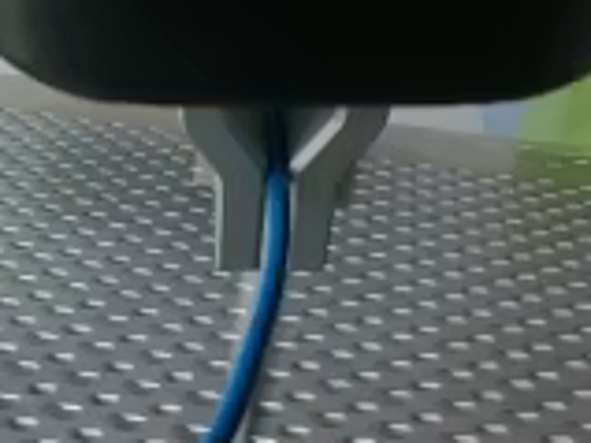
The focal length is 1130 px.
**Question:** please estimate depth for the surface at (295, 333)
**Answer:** I'd estimate 40.3 centimeters.

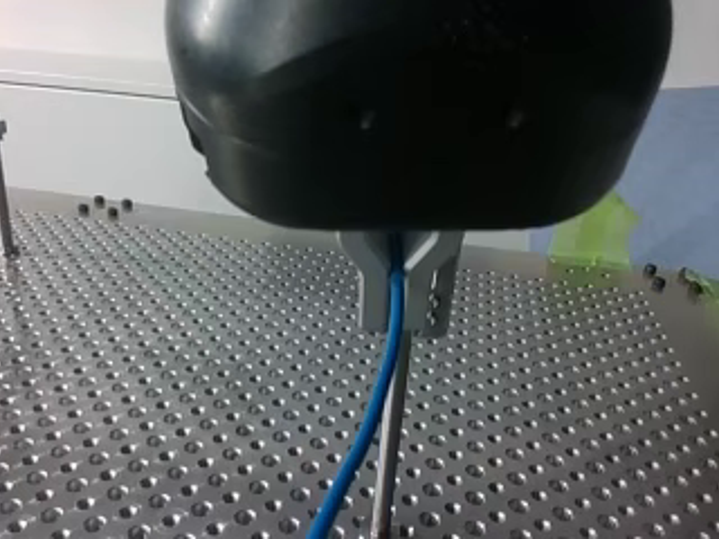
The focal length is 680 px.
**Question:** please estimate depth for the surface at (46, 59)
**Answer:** I'd estimate 127.8 centimeters.

